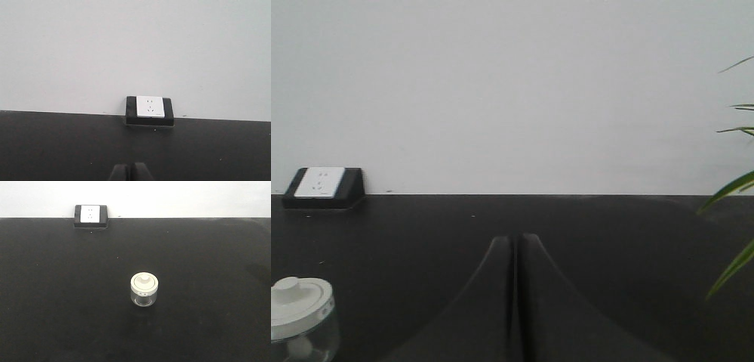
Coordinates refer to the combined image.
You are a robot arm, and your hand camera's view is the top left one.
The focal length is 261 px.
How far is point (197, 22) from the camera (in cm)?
79.5
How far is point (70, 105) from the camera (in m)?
0.860
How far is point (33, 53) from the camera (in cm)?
80.1
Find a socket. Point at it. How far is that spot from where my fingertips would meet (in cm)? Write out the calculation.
Where the fingertips would meet: at (130, 180), depth ≈ 12.0 cm
Socket: at (150, 109), depth ≈ 80.9 cm
Ahead = object depth - fingertip depth = 80.9 - 12.0 = 68.9 cm
Right of the fingertips ≈ 6.5 cm
Down from the fingertips ≈ -4.9 cm
Distance = √(ahead² + right² + down²) = √(68.9² + 6.5² + (-4.9)²) = 69.4 cm
